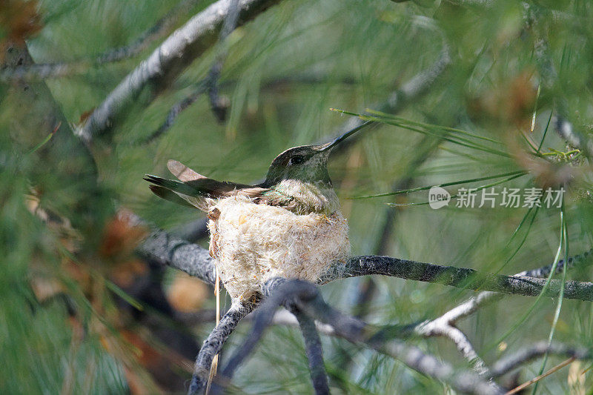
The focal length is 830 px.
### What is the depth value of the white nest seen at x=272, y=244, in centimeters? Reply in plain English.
The camera sees the white nest seen at x=272, y=244 at a depth of 25.8 centimeters.

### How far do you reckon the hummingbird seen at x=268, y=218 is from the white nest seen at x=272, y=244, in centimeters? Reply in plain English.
From the hummingbird seen at x=268, y=218 to the white nest seen at x=272, y=244 it is 1.3 centimeters.

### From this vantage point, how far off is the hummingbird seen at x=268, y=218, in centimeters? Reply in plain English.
From the viewpoint of this photo, the hummingbird seen at x=268, y=218 is 26.8 centimeters away.

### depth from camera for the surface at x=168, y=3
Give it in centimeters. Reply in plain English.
The depth of the surface at x=168, y=3 is 29.7 centimeters.

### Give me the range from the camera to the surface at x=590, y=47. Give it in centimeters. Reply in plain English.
The distance from the camera to the surface at x=590, y=47 is 19.4 centimeters.

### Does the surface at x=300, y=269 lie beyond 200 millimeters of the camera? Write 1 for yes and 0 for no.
1

